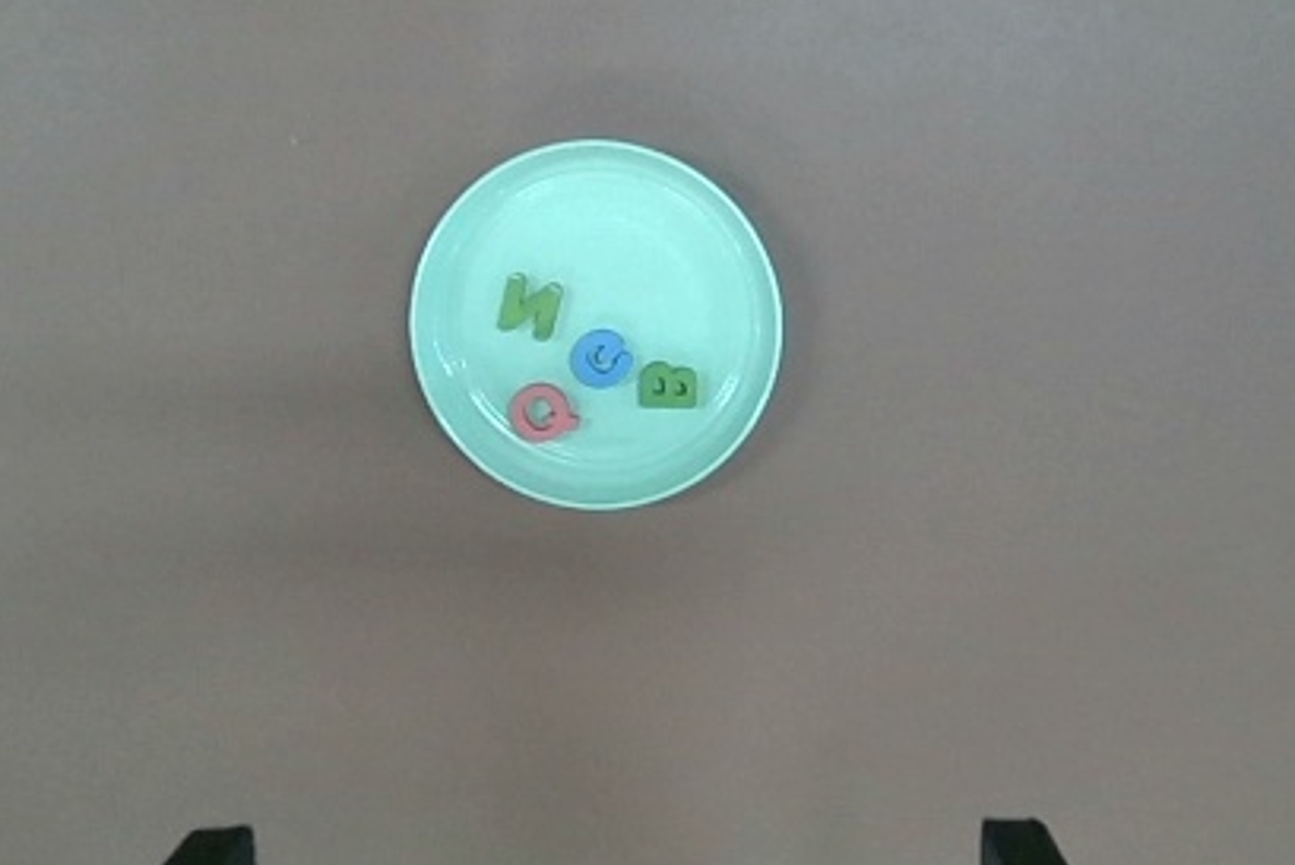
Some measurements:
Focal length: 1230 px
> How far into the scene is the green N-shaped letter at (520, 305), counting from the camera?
67.3 centimetres
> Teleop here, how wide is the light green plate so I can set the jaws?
19.8 centimetres
